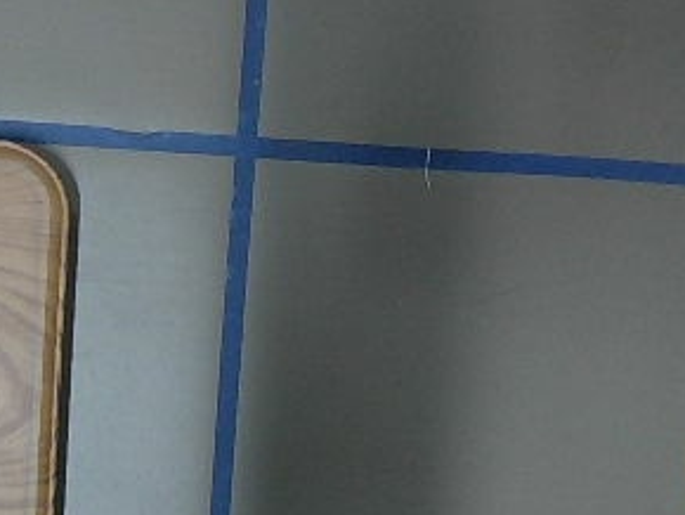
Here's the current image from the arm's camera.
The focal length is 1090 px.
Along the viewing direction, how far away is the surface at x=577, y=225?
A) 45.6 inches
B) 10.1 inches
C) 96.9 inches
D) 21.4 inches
D)
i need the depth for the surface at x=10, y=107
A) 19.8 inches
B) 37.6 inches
A)
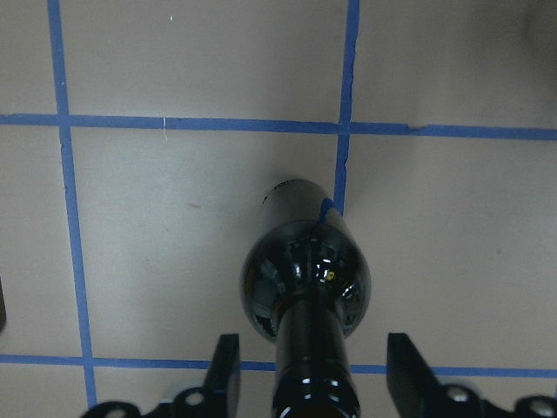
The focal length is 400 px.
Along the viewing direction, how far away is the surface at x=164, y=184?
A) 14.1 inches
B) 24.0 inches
A)
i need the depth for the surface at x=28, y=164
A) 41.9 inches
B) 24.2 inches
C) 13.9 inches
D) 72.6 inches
C)
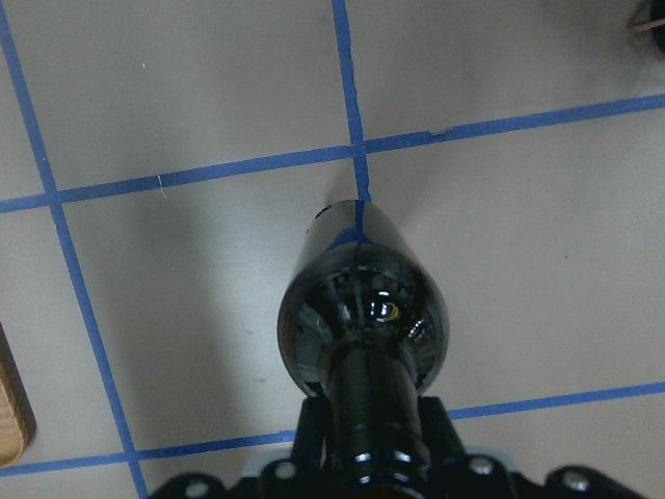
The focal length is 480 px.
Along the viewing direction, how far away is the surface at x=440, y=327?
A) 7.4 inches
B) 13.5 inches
A)
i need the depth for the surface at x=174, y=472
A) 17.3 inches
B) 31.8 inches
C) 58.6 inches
A)
